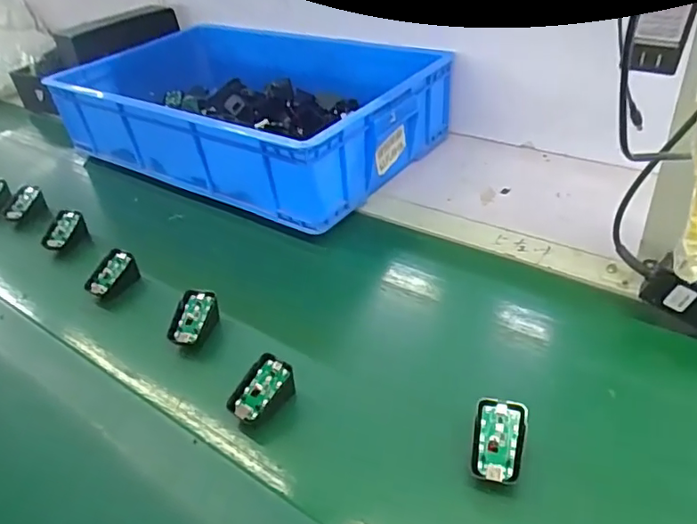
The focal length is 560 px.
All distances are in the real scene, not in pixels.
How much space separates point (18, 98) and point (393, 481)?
138.4 centimetres

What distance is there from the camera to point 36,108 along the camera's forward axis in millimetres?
1381

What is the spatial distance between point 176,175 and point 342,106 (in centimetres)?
34.6

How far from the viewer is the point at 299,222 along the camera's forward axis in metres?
0.791

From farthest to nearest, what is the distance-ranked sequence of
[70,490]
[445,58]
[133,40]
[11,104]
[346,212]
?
[11,104] → [133,40] → [445,58] → [346,212] → [70,490]

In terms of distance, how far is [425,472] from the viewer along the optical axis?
640 millimetres

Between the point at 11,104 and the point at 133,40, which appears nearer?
the point at 133,40

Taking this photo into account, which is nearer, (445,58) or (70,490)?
(70,490)

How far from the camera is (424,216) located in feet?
2.620

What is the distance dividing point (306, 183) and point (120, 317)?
30.5cm

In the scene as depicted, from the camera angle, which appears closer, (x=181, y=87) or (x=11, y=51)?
(x=181, y=87)

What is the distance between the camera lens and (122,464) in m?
0.549

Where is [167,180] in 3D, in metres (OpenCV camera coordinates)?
(-0.302, -0.136, 0.935)

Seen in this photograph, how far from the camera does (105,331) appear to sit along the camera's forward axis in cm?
73.2

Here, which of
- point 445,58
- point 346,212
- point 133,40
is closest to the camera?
point 346,212

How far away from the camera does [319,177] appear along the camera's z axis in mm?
742

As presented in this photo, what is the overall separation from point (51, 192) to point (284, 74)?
1.631ft

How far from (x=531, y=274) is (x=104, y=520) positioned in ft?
1.749

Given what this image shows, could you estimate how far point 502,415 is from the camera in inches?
19.51

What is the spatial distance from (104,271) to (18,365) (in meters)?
0.157

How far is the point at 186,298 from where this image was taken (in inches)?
26.25

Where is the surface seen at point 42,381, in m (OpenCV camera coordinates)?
(-0.348, 0.136, 0.633)

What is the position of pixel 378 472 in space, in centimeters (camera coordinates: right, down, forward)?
(3.4, 24.0, 63.4)
